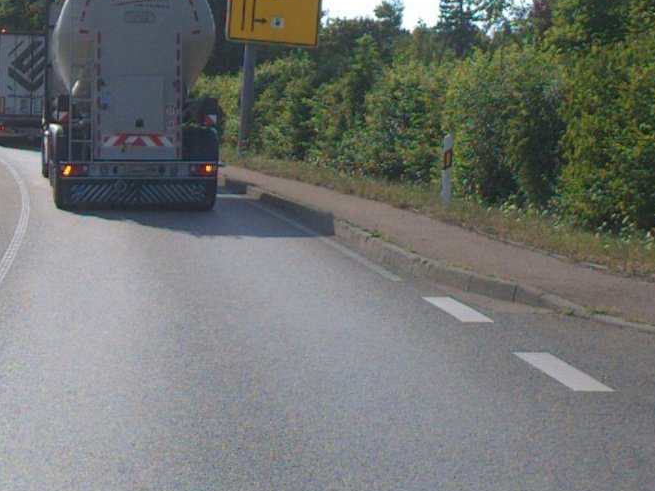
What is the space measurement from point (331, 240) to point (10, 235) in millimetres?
3900

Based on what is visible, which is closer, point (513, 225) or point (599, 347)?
point (599, 347)

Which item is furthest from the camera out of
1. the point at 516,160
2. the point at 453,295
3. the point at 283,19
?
the point at 283,19

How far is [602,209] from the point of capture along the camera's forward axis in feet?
62.0

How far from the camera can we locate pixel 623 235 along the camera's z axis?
55.5ft

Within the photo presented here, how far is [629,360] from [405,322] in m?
2.09

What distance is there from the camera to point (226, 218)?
23769 mm

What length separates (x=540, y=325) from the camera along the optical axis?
12.4m

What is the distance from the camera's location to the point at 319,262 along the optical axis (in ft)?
55.9

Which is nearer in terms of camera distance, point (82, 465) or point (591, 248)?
point (82, 465)

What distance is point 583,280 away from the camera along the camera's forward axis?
1443 centimetres

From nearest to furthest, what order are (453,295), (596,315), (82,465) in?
(82,465), (596,315), (453,295)

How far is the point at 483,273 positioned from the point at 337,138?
21180mm

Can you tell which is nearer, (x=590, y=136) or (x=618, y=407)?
(x=618, y=407)

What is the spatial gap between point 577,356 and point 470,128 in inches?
553

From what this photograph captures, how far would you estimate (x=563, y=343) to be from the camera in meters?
11.5

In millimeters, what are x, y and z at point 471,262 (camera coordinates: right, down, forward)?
(1377, 148, 15628)

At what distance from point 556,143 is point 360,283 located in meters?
7.53

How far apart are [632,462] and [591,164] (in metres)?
11.9

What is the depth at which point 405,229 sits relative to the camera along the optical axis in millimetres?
19703

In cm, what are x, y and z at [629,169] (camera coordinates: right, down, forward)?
(333, -82, 1807)

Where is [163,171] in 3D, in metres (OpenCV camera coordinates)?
(-2.48, -1.06, 24.24)

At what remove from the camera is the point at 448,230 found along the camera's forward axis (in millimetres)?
19763
